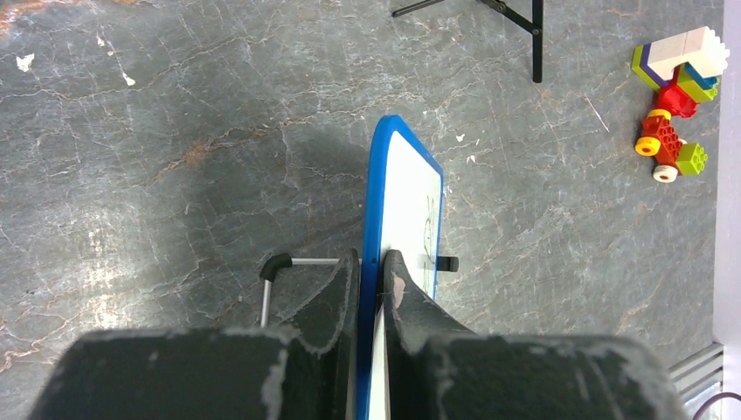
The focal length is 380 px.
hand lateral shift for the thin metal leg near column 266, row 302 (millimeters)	left 77
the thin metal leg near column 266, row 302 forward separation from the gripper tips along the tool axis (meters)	0.04
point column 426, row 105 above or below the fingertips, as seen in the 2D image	above
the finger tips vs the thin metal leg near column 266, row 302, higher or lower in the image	higher
